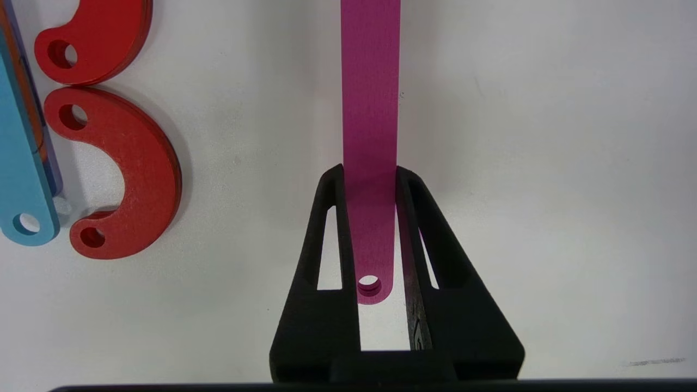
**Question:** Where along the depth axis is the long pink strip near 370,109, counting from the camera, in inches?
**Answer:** 4.4 in

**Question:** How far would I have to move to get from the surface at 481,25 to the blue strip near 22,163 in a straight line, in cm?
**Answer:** 18.5 cm

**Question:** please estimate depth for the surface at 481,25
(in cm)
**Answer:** 13.8 cm

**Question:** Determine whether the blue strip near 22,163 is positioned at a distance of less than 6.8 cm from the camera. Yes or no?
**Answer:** No

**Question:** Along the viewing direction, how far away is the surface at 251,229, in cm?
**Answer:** 16.0 cm

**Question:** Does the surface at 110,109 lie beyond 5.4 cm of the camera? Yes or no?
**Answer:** Yes

